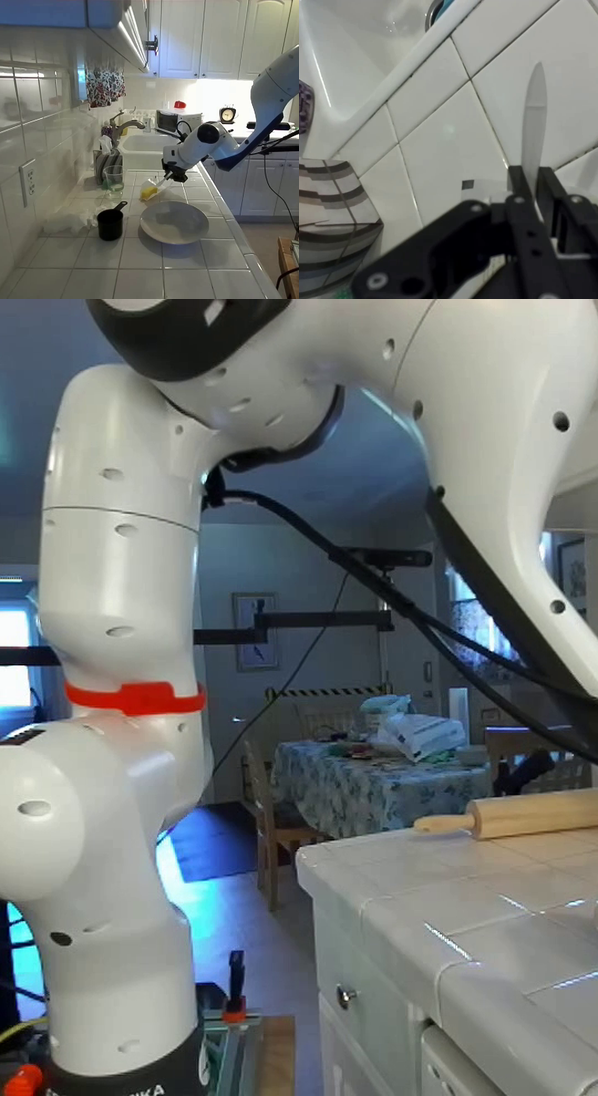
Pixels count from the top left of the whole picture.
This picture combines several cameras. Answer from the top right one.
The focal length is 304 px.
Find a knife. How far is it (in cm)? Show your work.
Pixel: (535, 120)
Endpoints: (522, 127), (545, 130)
Span in pixels = sqrt((545 - 522)**2 + (130 - 127)**2) = 23 px
Real span ~ 1.3 cm
Distance = focal length * real span / span in pixels = 304 * 1.3 / 23 = 17.2 cm
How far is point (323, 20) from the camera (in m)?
0.578
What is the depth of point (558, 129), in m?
0.224
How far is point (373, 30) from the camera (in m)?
0.671
